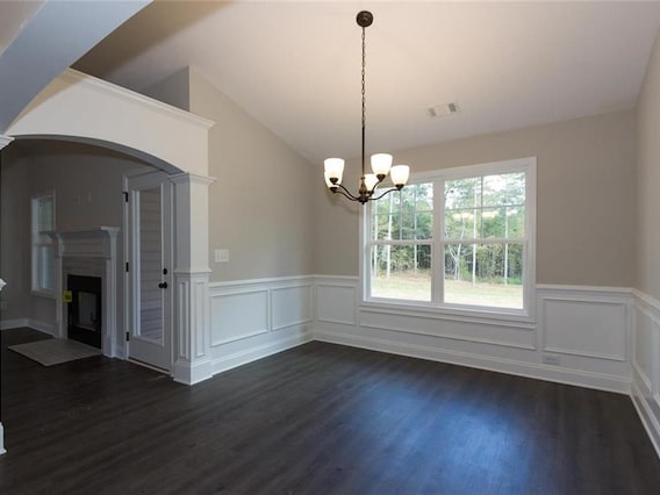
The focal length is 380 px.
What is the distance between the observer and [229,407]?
3.08 metres

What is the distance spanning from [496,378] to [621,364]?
105 centimetres

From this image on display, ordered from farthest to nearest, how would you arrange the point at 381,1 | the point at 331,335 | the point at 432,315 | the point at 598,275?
the point at 331,335, the point at 432,315, the point at 598,275, the point at 381,1

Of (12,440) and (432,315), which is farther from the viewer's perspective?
(432,315)

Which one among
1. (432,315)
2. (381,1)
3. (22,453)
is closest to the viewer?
(22,453)

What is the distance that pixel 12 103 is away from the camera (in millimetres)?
1893

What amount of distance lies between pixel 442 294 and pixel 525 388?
127 centimetres

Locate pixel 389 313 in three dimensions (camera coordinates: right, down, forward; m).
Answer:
(0.75, 0.83, 4.77)

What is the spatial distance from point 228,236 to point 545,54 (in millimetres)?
3305

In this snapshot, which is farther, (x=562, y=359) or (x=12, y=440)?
(x=562, y=359)

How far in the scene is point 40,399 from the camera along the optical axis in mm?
3144

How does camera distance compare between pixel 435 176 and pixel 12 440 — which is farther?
pixel 435 176

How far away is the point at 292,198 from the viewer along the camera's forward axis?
16.4ft

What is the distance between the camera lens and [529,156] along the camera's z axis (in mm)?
3927

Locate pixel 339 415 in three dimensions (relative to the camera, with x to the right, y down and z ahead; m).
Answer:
(0.07, 1.33, 2.98)

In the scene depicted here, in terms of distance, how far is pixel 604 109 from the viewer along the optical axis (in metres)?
3.54

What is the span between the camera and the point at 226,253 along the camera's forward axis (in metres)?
4.02

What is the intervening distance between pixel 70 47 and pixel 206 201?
2.36 metres

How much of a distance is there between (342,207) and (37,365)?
159 inches

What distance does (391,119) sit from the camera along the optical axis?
4136 millimetres

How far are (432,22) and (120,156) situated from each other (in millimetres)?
3557

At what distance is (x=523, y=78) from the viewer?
333 cm

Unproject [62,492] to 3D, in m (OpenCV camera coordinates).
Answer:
(-1.45, 1.32, 1.97)
